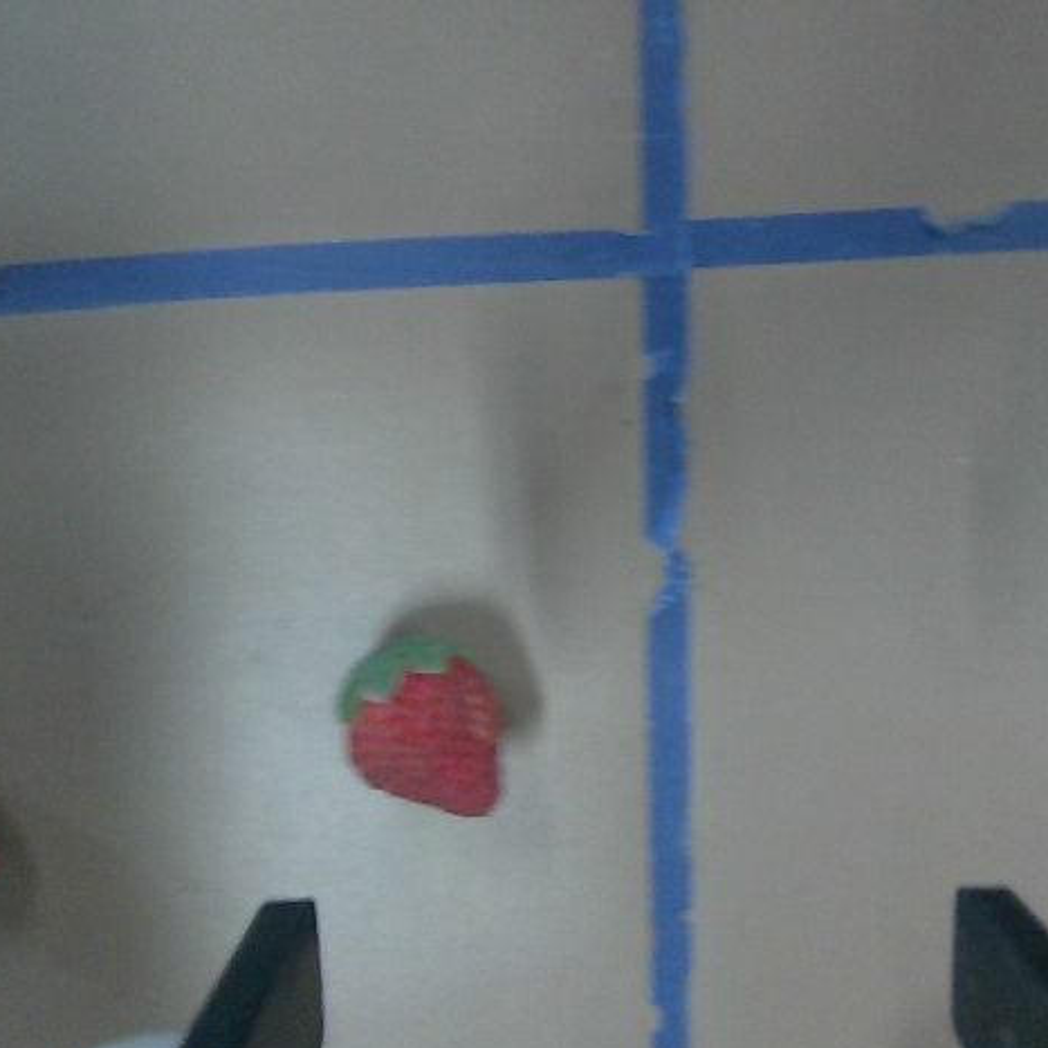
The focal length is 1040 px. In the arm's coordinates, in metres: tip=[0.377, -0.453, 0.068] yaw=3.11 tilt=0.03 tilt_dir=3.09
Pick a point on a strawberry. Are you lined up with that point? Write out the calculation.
Strawberry: pixel (420, 708)
Spot straight below the gripper: (600, 769)
Offset right in the picture ~ -0.036 m
Offset up in the picture ~ 0.023 m
Picture right, in the arm's axes = (cos(yaw), sin(yaw)) = (cos(3.11), sin(3.11)) = (-1.000, 0.032)
Picture up, in the arm's axes = (-sin(yaw), cos(yaw)) = (-0.032, -1.000)
Move = offset right * picture right + offset up * picture up = -0.036 * (-1.000, 0.032) + 0.023 * (-0.032, -1.000) = (0.035, -0.024) m
Target = tip + move = (0.377, -0.453) + (0.035, -0.024) = (0.412, -0.477) m
Length of the move = sqrt(0.035**2 + (-0.024)**2) = 0.042 m
Lined up (within 0.02 m)? 0.042 >= 0.02, so no
